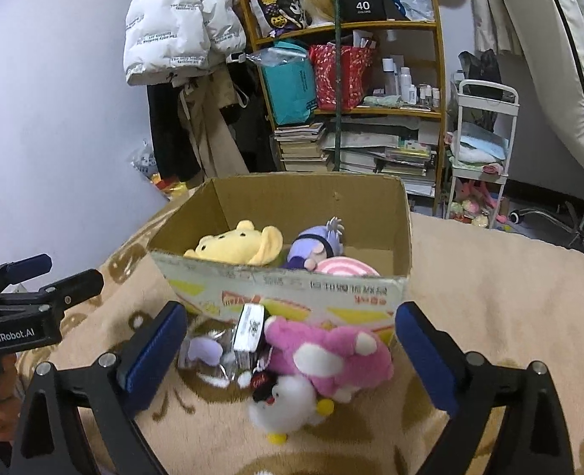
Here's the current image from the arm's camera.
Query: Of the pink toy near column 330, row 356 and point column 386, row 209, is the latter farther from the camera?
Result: yes
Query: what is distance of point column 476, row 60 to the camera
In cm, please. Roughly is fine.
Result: 47 centimetres
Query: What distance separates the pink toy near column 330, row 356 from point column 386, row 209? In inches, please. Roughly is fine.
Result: 7 inches
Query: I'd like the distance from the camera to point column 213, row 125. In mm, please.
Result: 1012 millimetres
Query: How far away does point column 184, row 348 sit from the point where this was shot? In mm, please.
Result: 271 millimetres
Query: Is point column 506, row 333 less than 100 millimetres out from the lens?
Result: no
